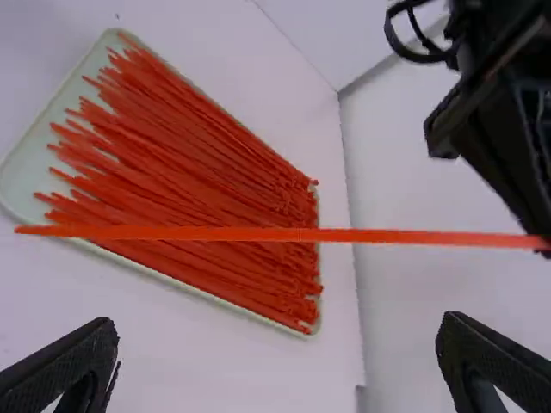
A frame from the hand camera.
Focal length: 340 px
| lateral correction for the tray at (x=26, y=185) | 19 cm left |
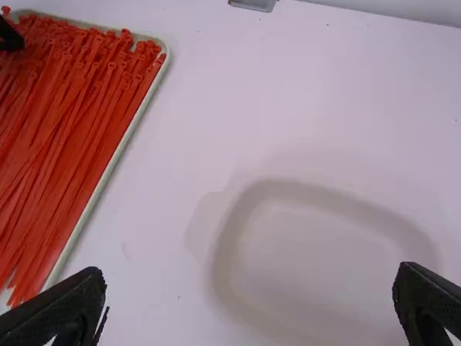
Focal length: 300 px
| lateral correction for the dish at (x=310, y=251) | 6 cm right |
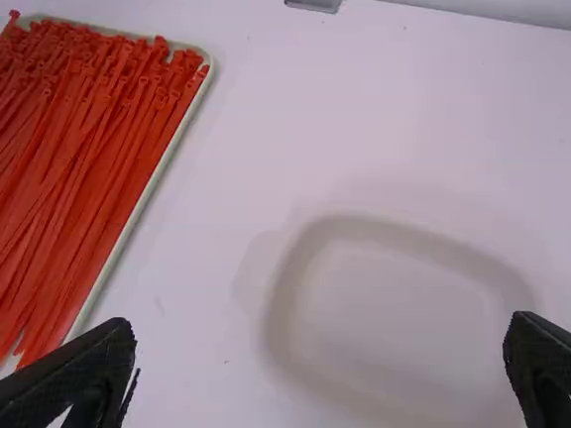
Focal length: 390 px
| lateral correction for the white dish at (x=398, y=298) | 6 cm right |
